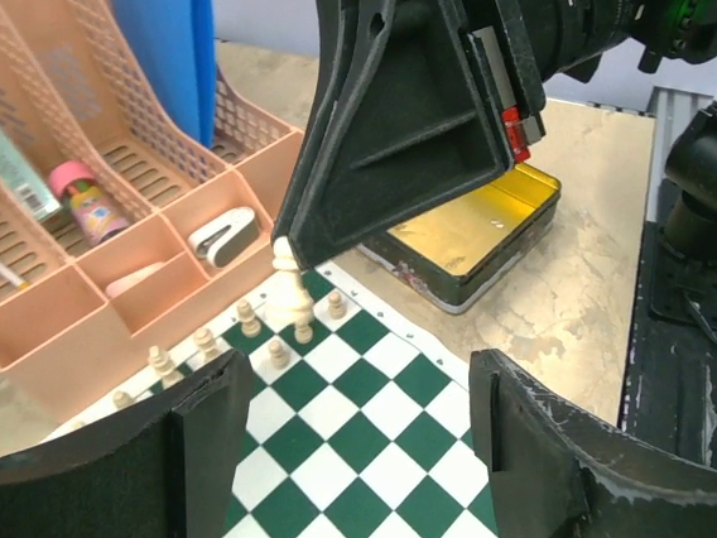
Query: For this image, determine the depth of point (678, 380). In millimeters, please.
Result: 430
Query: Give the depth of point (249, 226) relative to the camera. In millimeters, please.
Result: 526
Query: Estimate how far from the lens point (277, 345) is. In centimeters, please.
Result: 46.0
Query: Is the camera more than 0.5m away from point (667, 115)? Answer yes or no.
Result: yes
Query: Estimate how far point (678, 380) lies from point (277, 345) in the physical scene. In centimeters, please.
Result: 33.6
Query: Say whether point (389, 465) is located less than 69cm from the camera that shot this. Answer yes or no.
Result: yes
